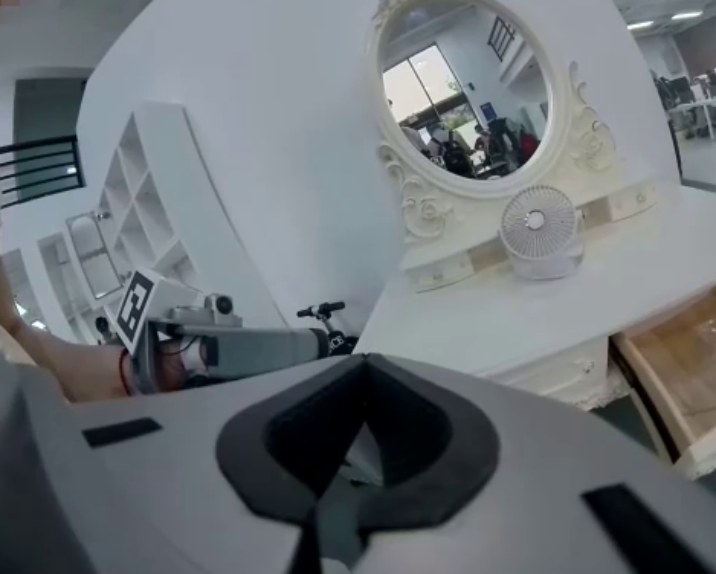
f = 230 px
Of the spot at (310, 34) and the spot at (548, 269), the one sitting further away is the spot at (310, 34).
The straight-line distance between the spot at (310, 34) and the spot at (512, 182) is 31.6 inches.
The range from the camera to the spot at (512, 182) is 19.4 inches.
The camera is separated from the spot at (312, 145) by 26.4 inches.
The 3D distance between the spot at (237, 87) and the spot at (548, 269) comes to 45.7 inches.
